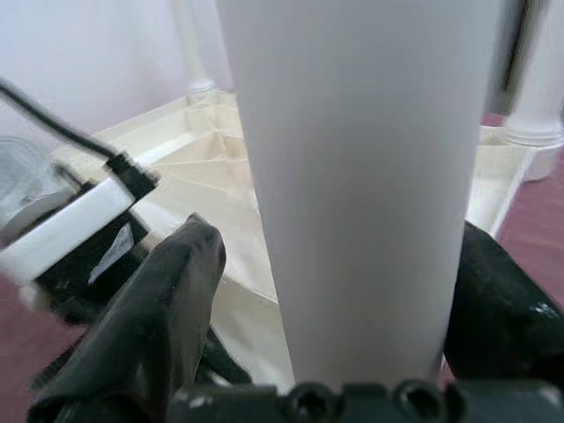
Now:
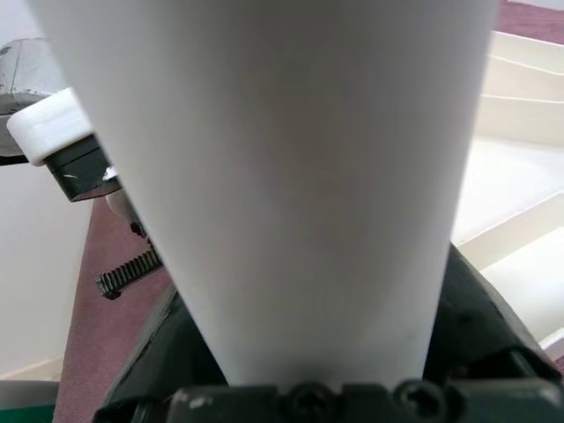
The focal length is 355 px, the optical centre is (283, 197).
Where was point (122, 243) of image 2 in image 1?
[34, 346]
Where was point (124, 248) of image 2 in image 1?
[39, 350]
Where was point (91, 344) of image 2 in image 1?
out of view
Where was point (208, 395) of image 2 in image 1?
on the gripper
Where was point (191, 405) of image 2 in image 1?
on the gripper
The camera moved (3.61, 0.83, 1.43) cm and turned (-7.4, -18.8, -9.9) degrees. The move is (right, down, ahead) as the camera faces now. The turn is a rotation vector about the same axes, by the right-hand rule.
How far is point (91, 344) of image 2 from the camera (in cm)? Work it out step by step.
Match in image 1: out of view, so can't triangulate
Depth by eye: about 23.6 cm
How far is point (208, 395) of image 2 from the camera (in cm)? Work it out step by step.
Match in image 1: it moves with the camera, so can't triangulate
Depth by eye: about 5.7 cm
